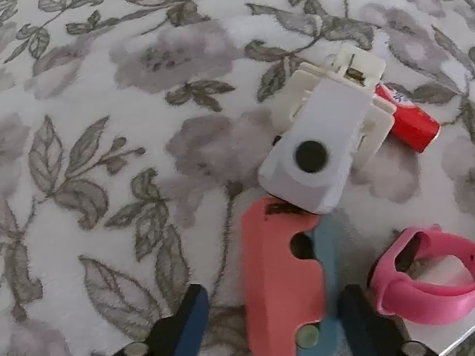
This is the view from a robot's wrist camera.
**Question:** If this photo were rotated 360 degrees, which side would the white clip be on, left or right?
**Answer:** Right.

**Question:** If a gradient fades the image to black at its bottom edge, which of the coral folding toy or the white clip would be dimmed more?
**Answer:** The coral folding toy.

